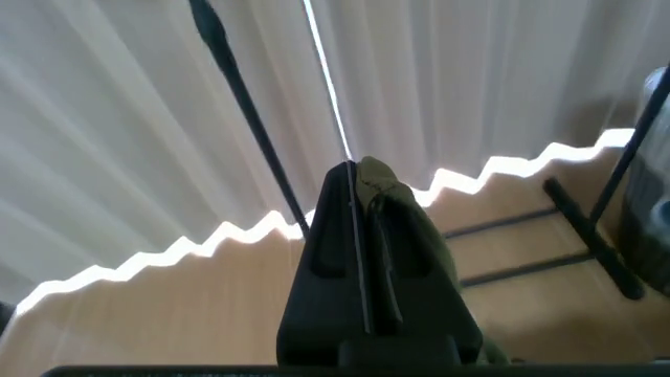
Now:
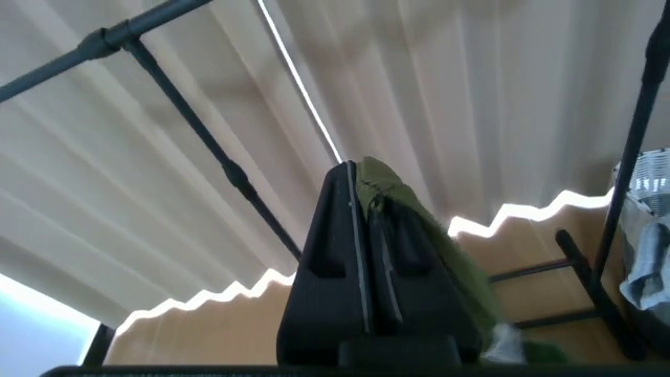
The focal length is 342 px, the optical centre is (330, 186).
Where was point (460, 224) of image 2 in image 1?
[445, 177]
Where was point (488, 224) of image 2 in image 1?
[476, 176]
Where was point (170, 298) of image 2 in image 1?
[95, 265]
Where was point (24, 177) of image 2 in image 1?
out of view
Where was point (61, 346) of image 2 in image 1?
out of view
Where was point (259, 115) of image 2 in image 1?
[230, 0]
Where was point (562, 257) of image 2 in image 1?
[551, 204]
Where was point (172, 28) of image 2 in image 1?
out of view
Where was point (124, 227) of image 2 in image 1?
[32, 159]
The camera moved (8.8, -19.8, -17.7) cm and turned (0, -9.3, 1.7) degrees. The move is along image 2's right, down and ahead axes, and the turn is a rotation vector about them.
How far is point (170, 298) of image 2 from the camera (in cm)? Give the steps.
Match in image 1: (95, 265)
Lens distortion: small
Corrected for the turn = (95, 265) rotated by (0, 9.3, -1.7) degrees = (171, 264)
Disparity in y = 264 − 298 = -34 px
Pixels from centre = 264 − 186 = 78 px
Depth = (focal length × move down − pixels from centre × move ahead) ÷ disparity = (342 × (-19.8) − 78 × (-17.7)) ÷ (-34) = (-6771.6 − (-1380.6)) ÷ (-34) = -5391 ÷ (-34) = 158.6 cm
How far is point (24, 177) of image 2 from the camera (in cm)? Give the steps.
Match in image 1: out of view, so can't triangulate
Depth ≈ 103.6 cm
